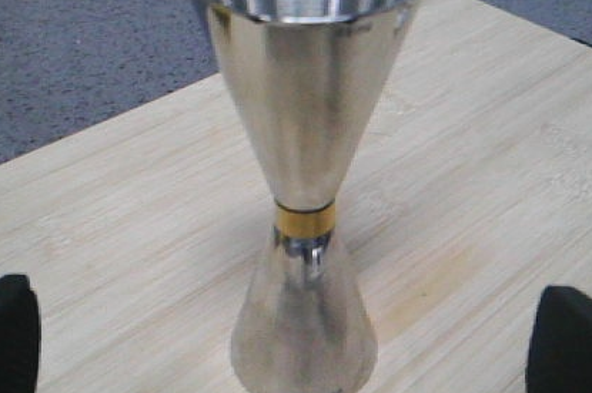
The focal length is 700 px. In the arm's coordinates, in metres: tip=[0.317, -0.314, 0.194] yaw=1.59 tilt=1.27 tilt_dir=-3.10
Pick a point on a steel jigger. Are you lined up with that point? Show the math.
Steel jigger: pixel (307, 0)
Spot straight below the gripper: below the picture
Error right in the picture ≈ 0.005 m
Error up in the picture ≈ 0.062 m
Picture right, in the arm's axes = (cos(yaw), sin(yaw)) = (cos(1.59), sin(1.59)) = (-0.019, 1.000)
Picture up, in the arm's axes = (-sin(yaw), cos(yaw)) = (-1.000, -0.019)
Move = error right × picture right + error up × picture up = 0.005 × (-0.019, 1.000) + 0.062 × (-1.000, -0.019) = (-0.062, 0.004) m
Goal = tip + move = (0.317, -0.314) + (-0.062, 0.004) = (0.255, -0.310) m
Length of the move = √((-0.062)² + 0.004²) = 0.062 m
Lined up (within 0.02 m)? 0.062 ≥ 0.02, so no
